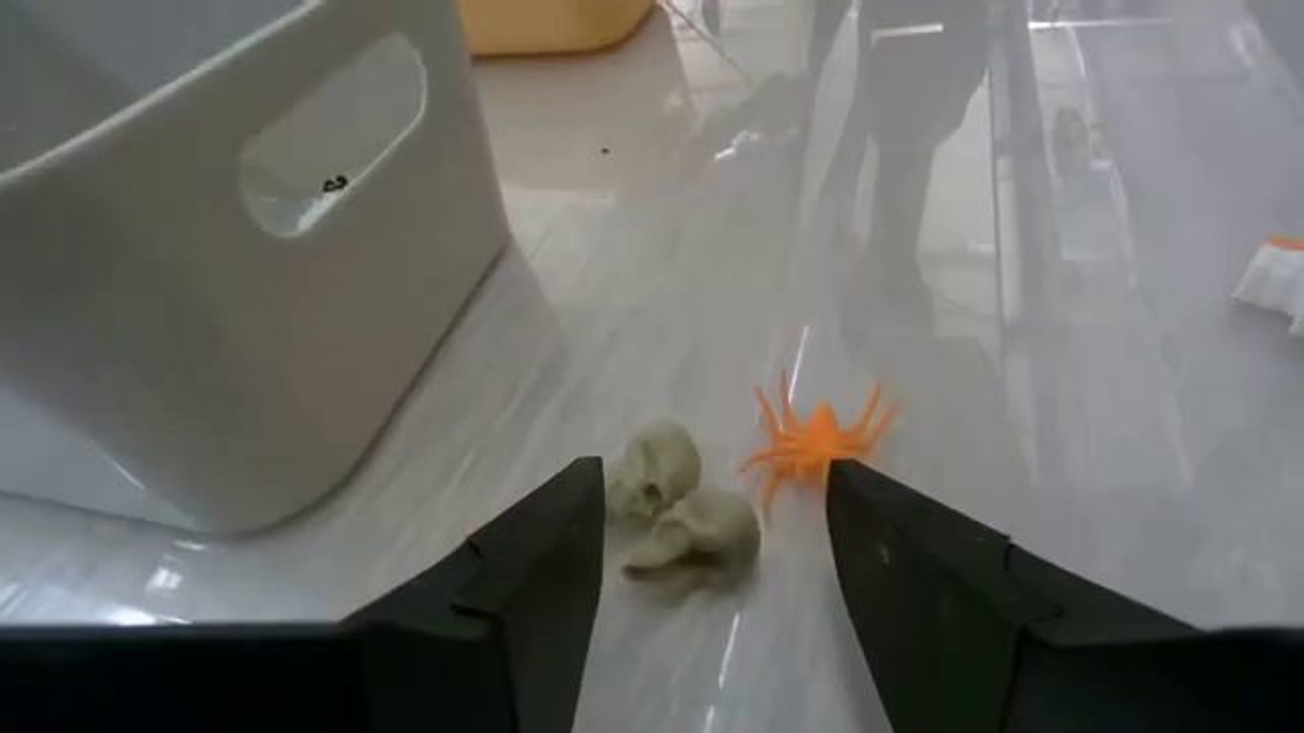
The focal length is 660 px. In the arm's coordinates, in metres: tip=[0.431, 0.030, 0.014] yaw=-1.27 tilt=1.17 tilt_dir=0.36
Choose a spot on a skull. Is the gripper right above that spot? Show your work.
Skull: at (655, 477)
Going straight down, the gripper lands at: (722, 520)
Gap right in the picture ≈ -0.011 m
Gap up in the picture ≈ 0.008 m
Picture right, in the arm's axes = (cos(yaw), sin(yaw)) = (cos(-1.27), sin(-1.27)) = (0.296, -0.955)
Picture up, in the arm's axes = (-sin(yaw), cos(yaw)) = (0.955, 0.296)
Move = gap right · picture right + gap up · picture up = -0.011 · (0.296, -0.955) + 0.008 · (0.955, 0.296) = (0.004, 0.013) m
Goal = tip + move = (0.431, 0.030) + (0.004, 0.013) = (0.435, 0.043) m
Length of the move = √(0.004² + 0.013²) = 0.014 m
Lined up (within 0.02 m)? 0.014 < 0.02, so yes
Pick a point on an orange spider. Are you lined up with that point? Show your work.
Orange spider: at (811, 444)
Going straight down, the gripper lands at: (722, 520)
Gap right in the picture ≈ 0.018 m
Gap up in the picture ≈ 0.018 m
Picture right, in the arm's axes = (cos(yaw), sin(yaw)) = (cos(-1.27), sin(-1.27)) = (0.296, -0.955)
Picture up, in the arm's axes = (-sin(yaw), cos(yaw)) = (0.955, 0.296)
Move = gap right · picture right + gap up · picture up = 0.018 · (0.296, -0.955) + 0.018 · (0.955, 0.296) = (0.023, -0.012) m
Goal = tip + move = (0.431, 0.030) + (0.023, -0.012) = (0.454, 0.018) m
Length of the move = √(0.023² + (-0.012)²) = 0.026 m
Lined up (within 0.02 m)? 0.026 ≥ 0.02, so no
